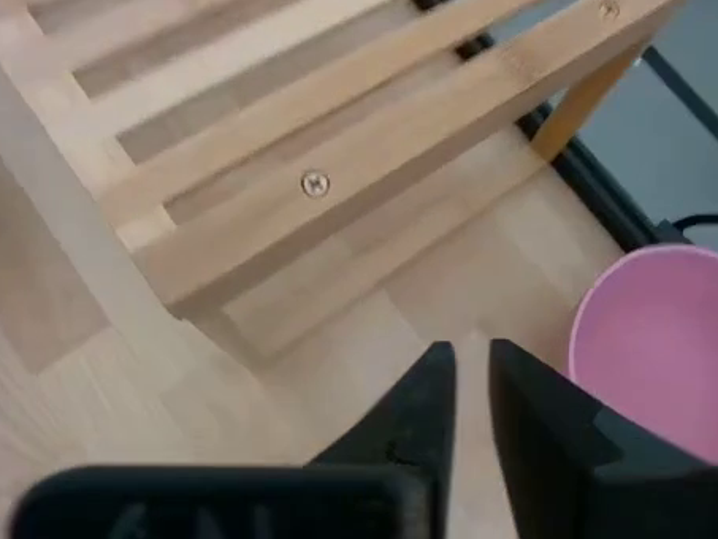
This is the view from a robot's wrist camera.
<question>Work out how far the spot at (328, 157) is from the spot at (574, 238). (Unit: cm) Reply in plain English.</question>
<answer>The distance of the spot at (328, 157) from the spot at (574, 238) is about 24.1 centimetres.</answer>
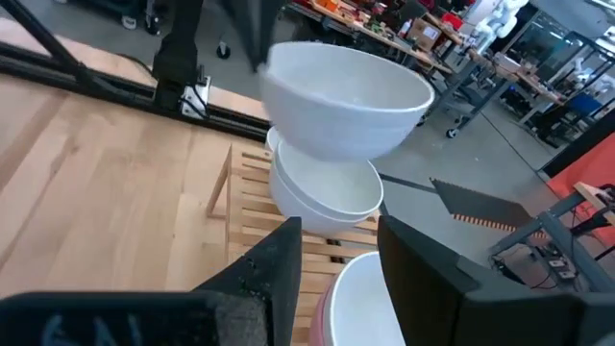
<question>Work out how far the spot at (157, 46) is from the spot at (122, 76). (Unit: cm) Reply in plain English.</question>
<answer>The distance of the spot at (157, 46) from the spot at (122, 76) is about 207.7 centimetres.</answer>
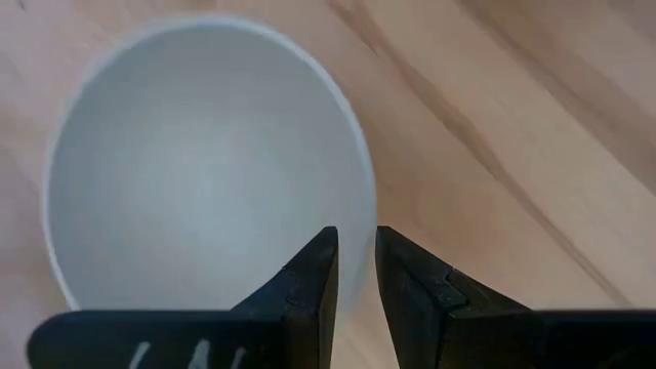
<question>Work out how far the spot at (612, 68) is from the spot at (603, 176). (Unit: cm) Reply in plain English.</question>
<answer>The distance of the spot at (612, 68) from the spot at (603, 176) is about 5.2 centimetres.</answer>
